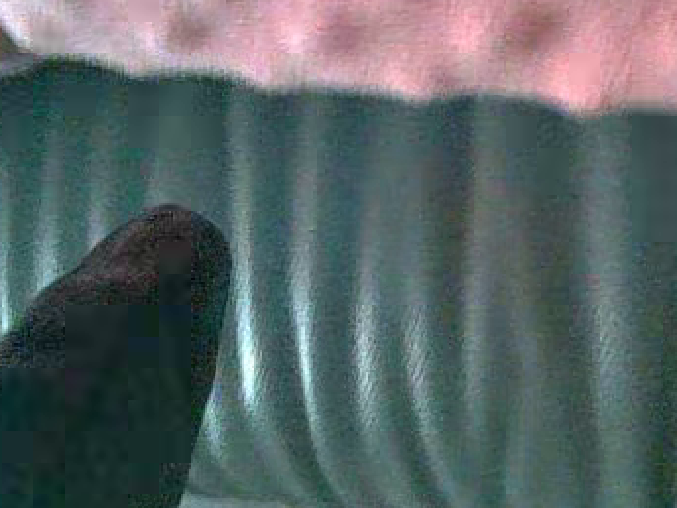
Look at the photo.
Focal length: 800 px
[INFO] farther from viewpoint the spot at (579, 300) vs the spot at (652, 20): The spot at (579, 300)
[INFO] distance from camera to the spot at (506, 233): 145 mm
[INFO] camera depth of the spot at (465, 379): 157 mm
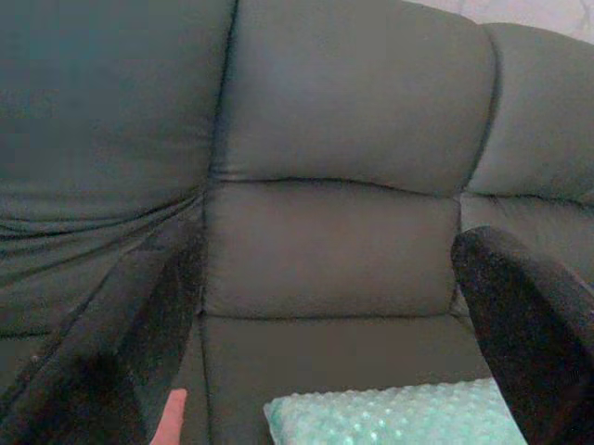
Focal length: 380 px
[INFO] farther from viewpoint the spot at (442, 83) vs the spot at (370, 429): The spot at (442, 83)
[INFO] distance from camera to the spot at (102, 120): 490 mm
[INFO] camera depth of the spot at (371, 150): 665 mm
